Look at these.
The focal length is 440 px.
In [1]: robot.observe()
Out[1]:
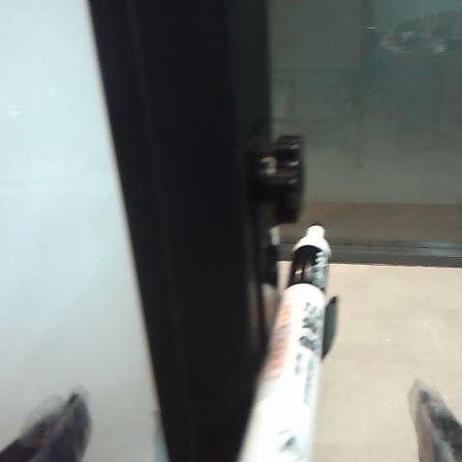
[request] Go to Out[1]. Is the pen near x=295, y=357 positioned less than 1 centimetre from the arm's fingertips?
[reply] No
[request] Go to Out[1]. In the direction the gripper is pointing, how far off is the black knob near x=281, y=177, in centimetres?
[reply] 3.0 centimetres
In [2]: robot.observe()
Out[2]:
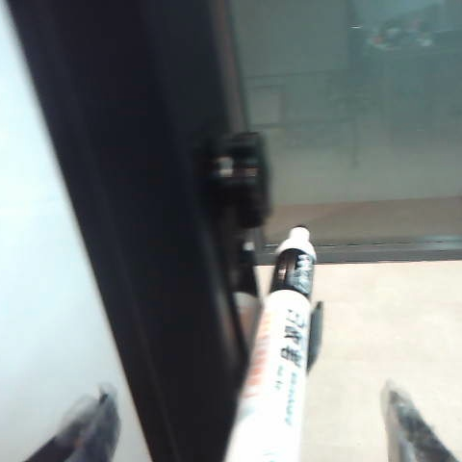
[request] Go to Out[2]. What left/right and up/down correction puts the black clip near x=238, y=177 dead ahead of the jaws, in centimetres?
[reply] Left 0.2 centimetres, up 4.3 centimetres
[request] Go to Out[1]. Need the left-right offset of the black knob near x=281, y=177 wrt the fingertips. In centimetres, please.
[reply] Right 0.6 centimetres
